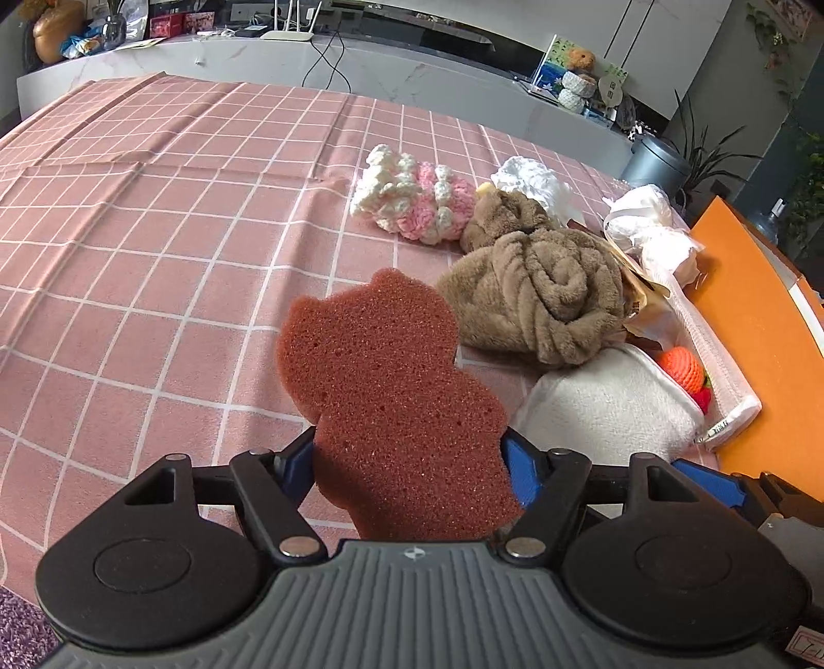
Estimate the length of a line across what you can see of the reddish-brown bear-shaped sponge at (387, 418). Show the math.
Physical size ≈ 6.2 cm
Edge pixels: (314, 444), (484, 385)
Apparent size = sqrt((484 - 314)^2 + (444 - 385)^2) = 180 px
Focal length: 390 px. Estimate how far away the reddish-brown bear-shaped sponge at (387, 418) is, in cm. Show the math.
Depth = focal length * physical size / apparent size = 390 * 6.2 / 180 = 13.4 cm
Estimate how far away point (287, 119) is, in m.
0.353
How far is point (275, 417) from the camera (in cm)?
16.6
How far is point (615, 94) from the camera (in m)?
1.267
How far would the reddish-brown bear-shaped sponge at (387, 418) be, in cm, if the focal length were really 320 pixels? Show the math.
Depth = focal length * physical size / apparent size = 320 * 6.2 / 180 = 11.0 cm
